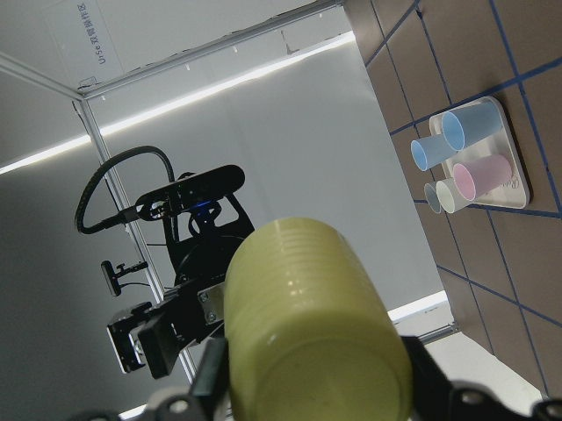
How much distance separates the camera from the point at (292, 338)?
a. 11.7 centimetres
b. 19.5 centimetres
a
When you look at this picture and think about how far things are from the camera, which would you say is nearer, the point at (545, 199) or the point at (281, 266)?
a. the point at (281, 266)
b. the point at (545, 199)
a
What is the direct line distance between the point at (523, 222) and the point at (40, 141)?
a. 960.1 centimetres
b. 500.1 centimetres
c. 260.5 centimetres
c
